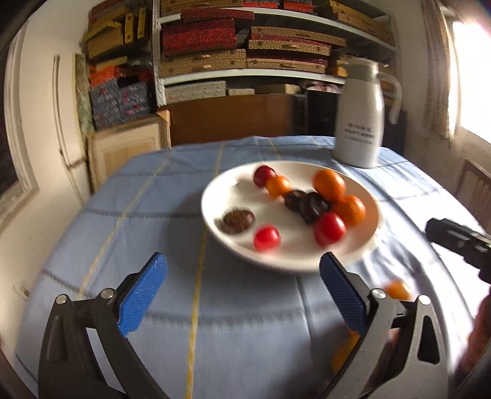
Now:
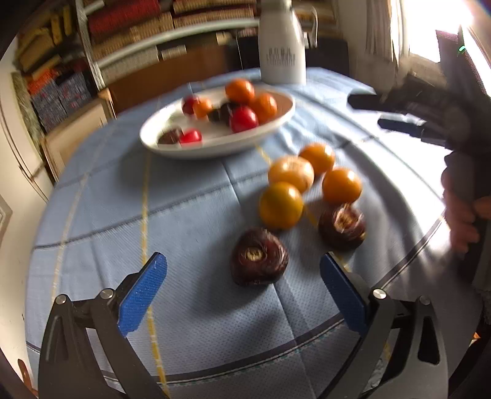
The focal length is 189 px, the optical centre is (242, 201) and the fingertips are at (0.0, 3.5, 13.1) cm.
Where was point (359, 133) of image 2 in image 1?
[427, 250]
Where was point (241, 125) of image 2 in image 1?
[326, 237]
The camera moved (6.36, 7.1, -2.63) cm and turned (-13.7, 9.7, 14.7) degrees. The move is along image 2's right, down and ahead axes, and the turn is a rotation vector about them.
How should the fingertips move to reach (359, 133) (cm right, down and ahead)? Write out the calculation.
Same point in image 1: (427, 250)
Lens distortion: too large to triangulate
Estimated depth ≈ 24.9 cm
Right of the camera ≈ 19.0 cm
Down from the camera ≈ -11.1 cm
Offset = (right, down, depth) - fingertips = (19.0, -11.1, 24.9) - (0.0, 3.5, 13.1) = (19.0, -14.6, 11.8) cm
Would closing now pinch that exact spot? no
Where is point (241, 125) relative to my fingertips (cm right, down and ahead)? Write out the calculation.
Same point in image 1: (326, 237)
Lens distortion: too large to triangulate
Estimated depth ≈ 23.6 cm
Right of the camera ≈ -0.3 cm
Down from the camera ≈ -10.1 cm
Offset = (right, down, depth) - fingertips = (-0.3, -10.1, 23.6) - (0.0, 3.5, 13.1) = (-0.3, -13.6, 10.5) cm
Would closing now pinch that exact spot? no
